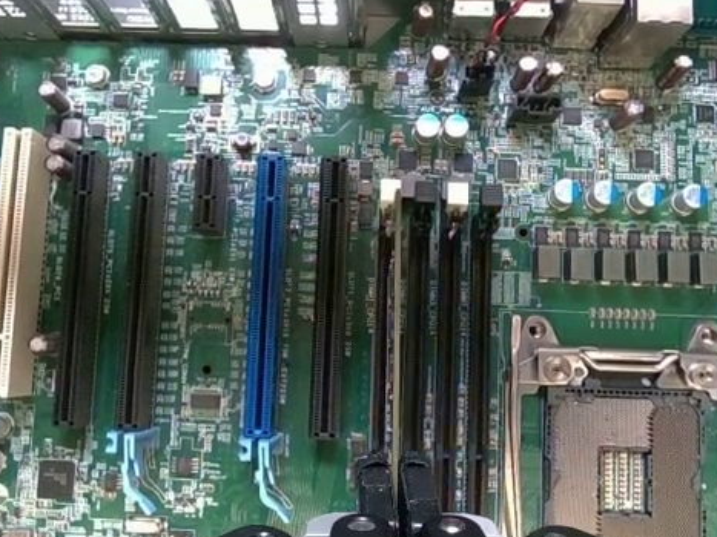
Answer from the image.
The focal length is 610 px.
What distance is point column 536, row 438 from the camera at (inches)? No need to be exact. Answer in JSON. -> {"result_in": 7}
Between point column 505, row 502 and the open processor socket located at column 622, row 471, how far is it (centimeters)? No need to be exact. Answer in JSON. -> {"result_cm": 4}
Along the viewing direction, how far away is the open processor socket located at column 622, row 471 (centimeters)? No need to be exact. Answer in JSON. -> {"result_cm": 19}
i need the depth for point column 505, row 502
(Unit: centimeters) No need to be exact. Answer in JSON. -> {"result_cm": 19}
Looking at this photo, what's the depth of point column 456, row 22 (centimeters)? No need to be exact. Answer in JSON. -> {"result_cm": 20}
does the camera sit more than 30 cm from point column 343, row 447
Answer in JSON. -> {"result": false}
